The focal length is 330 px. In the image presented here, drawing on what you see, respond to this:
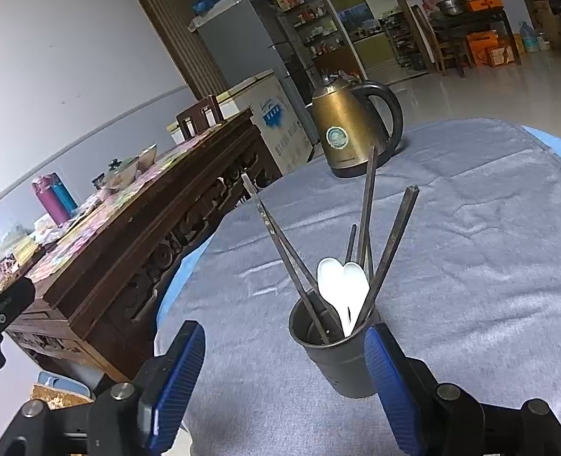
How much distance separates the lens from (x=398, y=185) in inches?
23.31

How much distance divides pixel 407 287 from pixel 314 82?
12.183ft

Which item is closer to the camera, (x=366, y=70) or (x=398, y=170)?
(x=398, y=170)

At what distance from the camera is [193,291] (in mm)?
617

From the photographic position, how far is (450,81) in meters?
3.138

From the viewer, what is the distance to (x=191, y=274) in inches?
26.78

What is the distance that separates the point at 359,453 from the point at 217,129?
999mm

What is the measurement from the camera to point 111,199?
899 mm

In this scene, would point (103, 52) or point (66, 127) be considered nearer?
point (66, 127)

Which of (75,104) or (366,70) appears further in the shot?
(366,70)

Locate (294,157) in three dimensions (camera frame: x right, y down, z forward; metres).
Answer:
(0.108, -0.552, 2.532)

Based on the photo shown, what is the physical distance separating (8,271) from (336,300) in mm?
1320

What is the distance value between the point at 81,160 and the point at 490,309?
6.166 feet

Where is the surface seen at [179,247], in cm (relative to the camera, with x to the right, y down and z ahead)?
(-24.1, 4.5, 75.4)

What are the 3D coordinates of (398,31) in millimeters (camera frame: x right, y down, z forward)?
(1734, -2948, 4006)

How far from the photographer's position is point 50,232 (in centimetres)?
91.9

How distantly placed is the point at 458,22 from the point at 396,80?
1424mm

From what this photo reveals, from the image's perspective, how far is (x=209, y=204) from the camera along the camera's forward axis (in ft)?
2.913

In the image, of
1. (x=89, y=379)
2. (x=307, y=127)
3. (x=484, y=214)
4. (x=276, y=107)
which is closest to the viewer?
(x=484, y=214)

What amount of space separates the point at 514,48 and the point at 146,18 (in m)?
4.034

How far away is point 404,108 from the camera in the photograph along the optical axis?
295.1 centimetres

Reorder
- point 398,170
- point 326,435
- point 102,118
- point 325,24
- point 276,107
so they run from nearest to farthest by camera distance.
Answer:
point 326,435
point 398,170
point 102,118
point 276,107
point 325,24

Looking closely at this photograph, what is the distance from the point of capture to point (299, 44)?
11.981 feet
